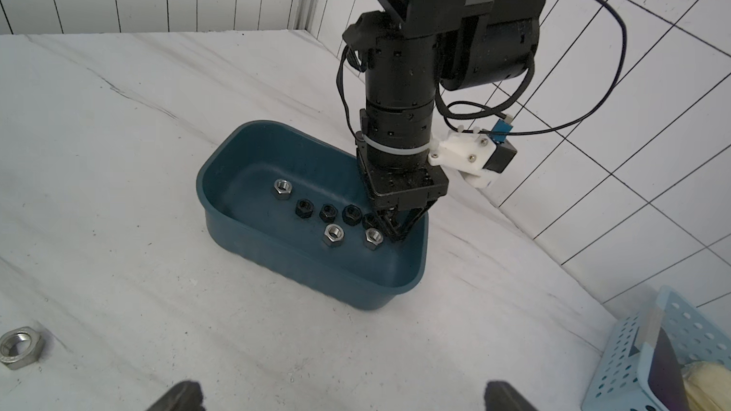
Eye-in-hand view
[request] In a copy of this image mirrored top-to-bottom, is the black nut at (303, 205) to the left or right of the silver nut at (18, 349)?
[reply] Right
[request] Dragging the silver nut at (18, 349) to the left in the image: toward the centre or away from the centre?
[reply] Away from the centre
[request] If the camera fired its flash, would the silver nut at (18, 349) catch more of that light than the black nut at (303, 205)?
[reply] Yes
